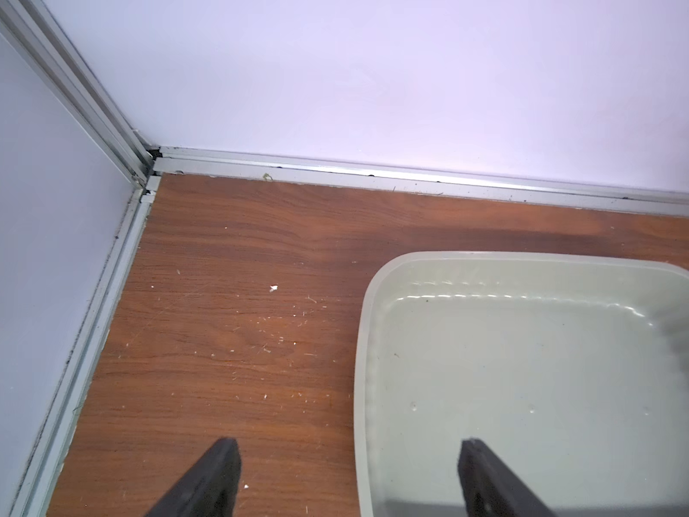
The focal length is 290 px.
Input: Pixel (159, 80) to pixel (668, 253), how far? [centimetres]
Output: Between pixel (159, 80) and pixel (668, 253), the distance is 63.5 centimetres.
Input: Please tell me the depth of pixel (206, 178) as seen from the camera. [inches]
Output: The range from the camera to pixel (206, 178) is 15.3 inches.
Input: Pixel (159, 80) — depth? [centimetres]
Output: Pixel (159, 80) lies at roughly 33.6 centimetres from the camera.
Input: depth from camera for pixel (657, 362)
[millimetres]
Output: Pixel (657, 362) appears at a camera distance of 289 millimetres.
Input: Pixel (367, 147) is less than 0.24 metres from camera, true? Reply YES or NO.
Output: NO
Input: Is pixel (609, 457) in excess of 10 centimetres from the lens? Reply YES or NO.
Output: YES
